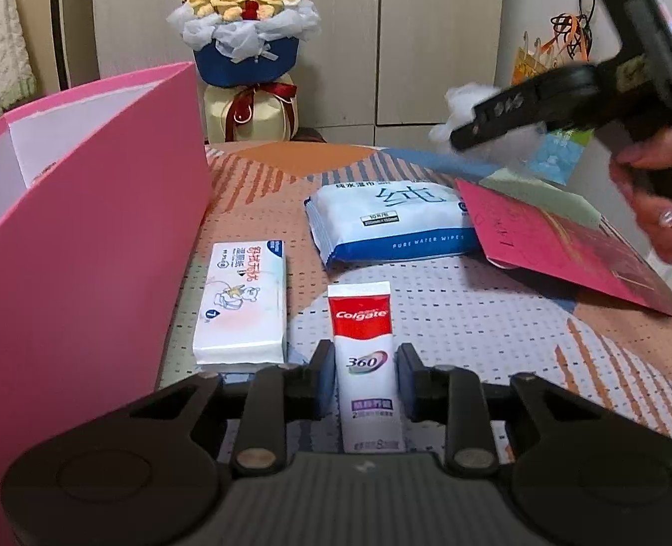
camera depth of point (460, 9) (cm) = 74.9
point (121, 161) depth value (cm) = 13.2
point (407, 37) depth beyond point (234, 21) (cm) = 29.5
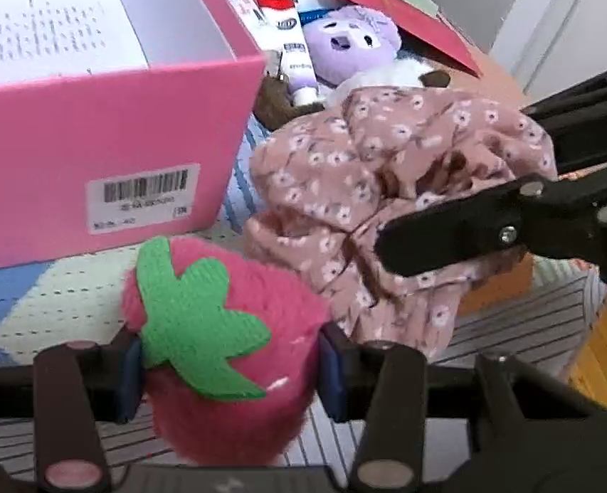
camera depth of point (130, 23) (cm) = 35.8
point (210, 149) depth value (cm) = 22.0
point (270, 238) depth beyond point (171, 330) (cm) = 4.6
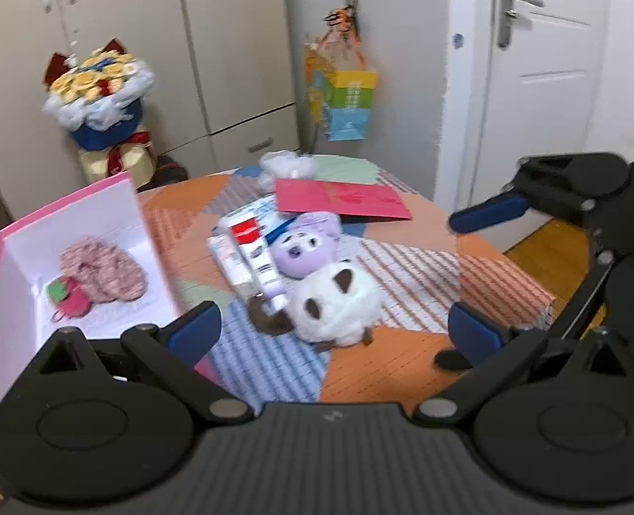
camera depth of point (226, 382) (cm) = 31.5
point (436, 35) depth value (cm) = 62.0
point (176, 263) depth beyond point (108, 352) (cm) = 35.1
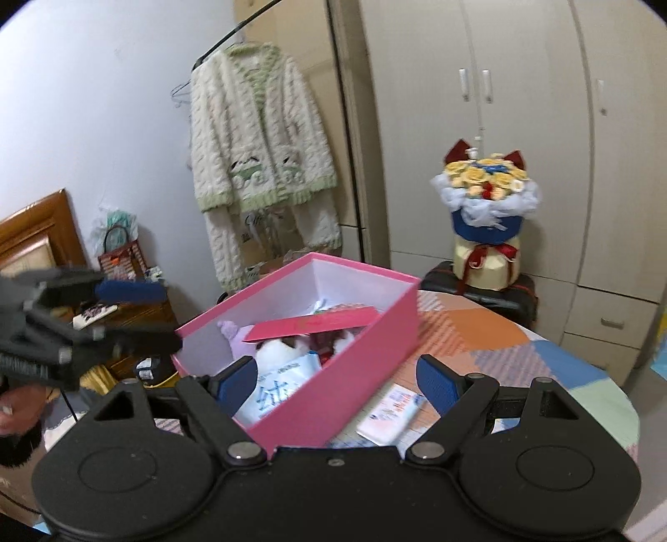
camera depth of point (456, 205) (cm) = 67.1
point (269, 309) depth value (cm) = 48.8
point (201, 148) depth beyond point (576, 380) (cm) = 57.6
